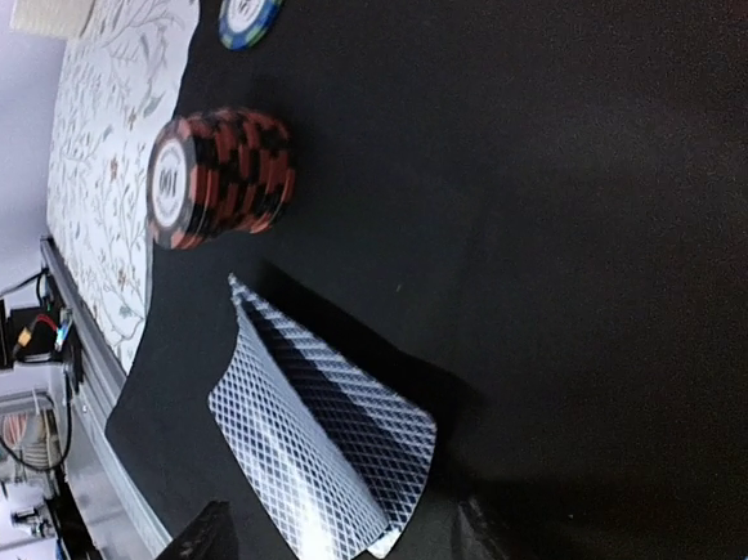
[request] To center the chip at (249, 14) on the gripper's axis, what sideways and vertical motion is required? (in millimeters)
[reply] The in-plane displacement from the gripper axis to the chip at (249, 14) amounts to 34mm left and 123mm up.
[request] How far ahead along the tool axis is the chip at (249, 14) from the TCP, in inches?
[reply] Looks like 4.1in.
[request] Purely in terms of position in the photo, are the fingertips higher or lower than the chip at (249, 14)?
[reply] The fingertips are lower in the photo.
